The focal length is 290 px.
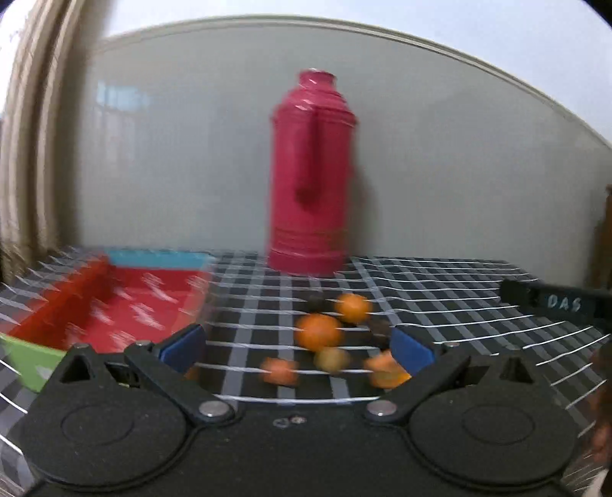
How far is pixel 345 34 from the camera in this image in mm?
491

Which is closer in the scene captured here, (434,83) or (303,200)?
(303,200)

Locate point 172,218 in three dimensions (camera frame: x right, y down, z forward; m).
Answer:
(-0.284, -0.091, 0.587)

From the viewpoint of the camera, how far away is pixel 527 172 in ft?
1.95

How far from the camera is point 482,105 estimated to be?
1.780ft

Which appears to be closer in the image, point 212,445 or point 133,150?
point 212,445

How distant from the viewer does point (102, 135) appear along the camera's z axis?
0.52m

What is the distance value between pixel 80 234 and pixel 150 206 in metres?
0.24

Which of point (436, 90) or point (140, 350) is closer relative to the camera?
point (140, 350)

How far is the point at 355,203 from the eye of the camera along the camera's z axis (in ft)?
1.97

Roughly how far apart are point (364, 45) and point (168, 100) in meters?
0.46

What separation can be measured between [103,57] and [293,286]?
74.6cm

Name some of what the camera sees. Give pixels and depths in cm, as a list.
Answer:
- tall red thermos (312, 180): 42.0 cm

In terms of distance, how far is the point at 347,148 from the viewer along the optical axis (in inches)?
17.46

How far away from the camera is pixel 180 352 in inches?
4.14

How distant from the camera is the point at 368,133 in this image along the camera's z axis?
1.836 feet

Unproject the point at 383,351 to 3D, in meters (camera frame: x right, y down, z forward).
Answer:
(0.087, 0.096, 0.279)

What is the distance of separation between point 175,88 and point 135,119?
0.12 metres
